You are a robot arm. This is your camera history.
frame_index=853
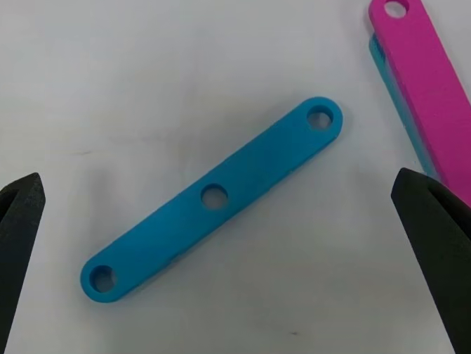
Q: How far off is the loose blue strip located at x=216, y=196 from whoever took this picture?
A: Roughly 17.2 cm.
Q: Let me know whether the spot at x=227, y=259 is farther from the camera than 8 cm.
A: Yep
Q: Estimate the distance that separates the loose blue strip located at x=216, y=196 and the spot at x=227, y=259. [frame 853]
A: About 2.4 cm.
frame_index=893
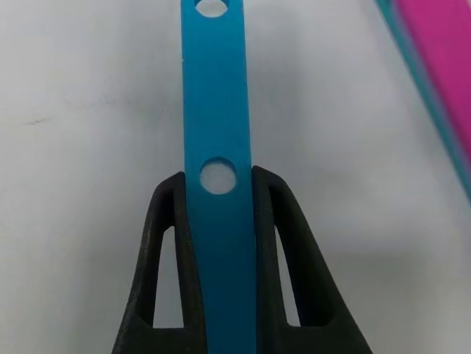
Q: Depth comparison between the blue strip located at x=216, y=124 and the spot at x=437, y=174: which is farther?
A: My answer is the spot at x=437, y=174.
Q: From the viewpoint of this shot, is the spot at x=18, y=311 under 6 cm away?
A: Nope
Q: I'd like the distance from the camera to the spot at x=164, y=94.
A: 15.3 cm from the camera.
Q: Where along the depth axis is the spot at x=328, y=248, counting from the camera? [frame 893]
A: I'd estimate 14.5 cm.
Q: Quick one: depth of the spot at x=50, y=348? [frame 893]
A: Maybe 13.1 cm.
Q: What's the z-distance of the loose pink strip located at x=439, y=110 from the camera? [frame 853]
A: About 17.6 cm.
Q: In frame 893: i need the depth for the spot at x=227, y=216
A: 12.4 cm from the camera.
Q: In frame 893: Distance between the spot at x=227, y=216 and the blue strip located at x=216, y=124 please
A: 2.6 cm
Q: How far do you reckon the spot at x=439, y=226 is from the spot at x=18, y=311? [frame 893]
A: Around 13.4 cm, point to point.
